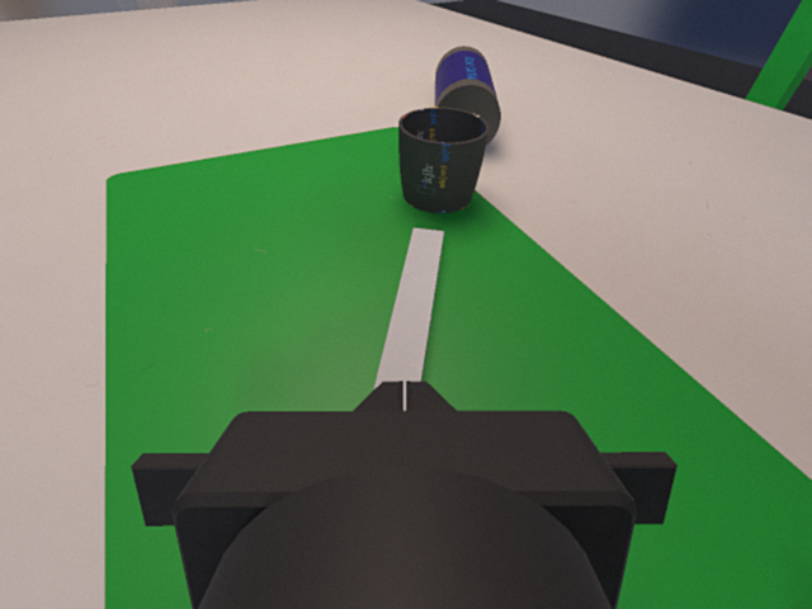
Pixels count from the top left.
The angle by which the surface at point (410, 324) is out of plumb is 90°.
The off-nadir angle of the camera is 45°.
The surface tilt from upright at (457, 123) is 1°.
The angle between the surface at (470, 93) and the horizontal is 90°.
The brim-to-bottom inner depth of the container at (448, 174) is 5.0 centimeters.
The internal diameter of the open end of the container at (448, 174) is 5.6 centimeters.
